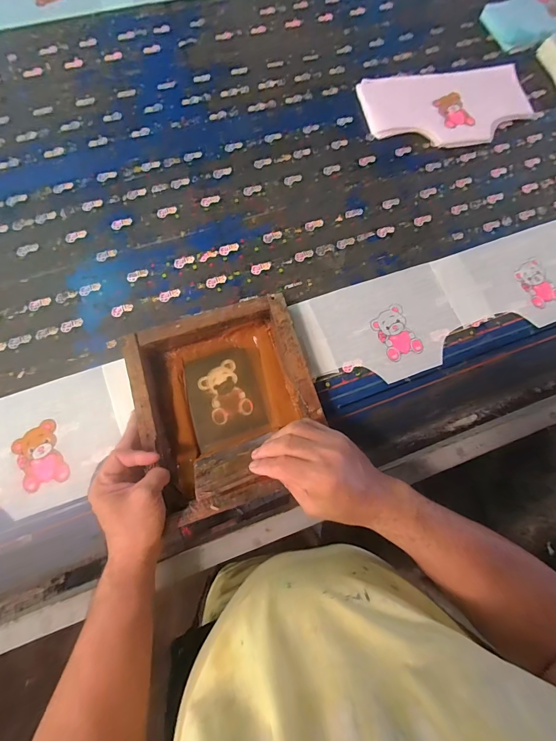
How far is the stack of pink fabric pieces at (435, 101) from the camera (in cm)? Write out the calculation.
Endpoints: (364, 117), (529, 101)
Actual size ≈ 32.2 cm
Apparent size = √((529 − 364)² + (117 − 101)²) = 166 px
Focal length ≈ 350 px
Distance from the camera = focal length × actual size ÷ apparent size = 350 × 32.2 ÷ 166 = 67.9 cm
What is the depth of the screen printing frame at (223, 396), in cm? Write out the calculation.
Endpoints: (193, 315), (254, 500)
Actual size ≈ 27.2 cm
Apparent size = √((254 − 193)² + (500 − 315)²) = 195 px
Distance from the camera = focal length × actual size ÷ apparent size = 350 × 27.2 ÷ 195 = 48.8 cm
